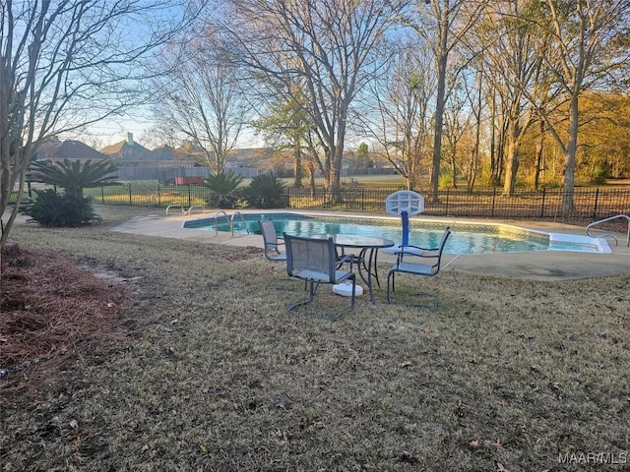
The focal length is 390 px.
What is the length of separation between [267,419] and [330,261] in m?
1.80

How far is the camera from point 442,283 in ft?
17.0

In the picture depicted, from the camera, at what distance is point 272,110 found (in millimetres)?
18828

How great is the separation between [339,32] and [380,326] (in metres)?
14.5

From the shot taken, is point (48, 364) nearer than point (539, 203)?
Yes

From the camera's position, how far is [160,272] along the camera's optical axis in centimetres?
549

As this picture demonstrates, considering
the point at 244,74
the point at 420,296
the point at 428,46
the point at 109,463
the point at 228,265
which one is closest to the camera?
the point at 109,463

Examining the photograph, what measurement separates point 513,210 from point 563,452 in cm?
1400

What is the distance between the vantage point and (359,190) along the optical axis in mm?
18000

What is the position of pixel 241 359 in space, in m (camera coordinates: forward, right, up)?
(2.94, -0.55, -0.93)

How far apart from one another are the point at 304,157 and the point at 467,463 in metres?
23.2

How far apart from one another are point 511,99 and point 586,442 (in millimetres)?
22395

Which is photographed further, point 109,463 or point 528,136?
point 528,136

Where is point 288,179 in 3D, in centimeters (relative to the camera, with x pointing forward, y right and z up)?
(3812, -255, 554)

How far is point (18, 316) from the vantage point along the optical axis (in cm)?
321

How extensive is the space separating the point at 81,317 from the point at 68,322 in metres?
0.14

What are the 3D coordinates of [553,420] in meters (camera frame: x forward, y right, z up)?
(2.20, 1.35, -1.04)

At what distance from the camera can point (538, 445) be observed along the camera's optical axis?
199cm

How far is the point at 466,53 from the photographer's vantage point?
18031 millimetres

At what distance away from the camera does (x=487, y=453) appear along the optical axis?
1.94 m

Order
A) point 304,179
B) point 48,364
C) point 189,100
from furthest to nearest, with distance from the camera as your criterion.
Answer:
1. point 304,179
2. point 189,100
3. point 48,364

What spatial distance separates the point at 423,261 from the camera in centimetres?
657

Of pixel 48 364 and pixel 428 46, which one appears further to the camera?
pixel 428 46
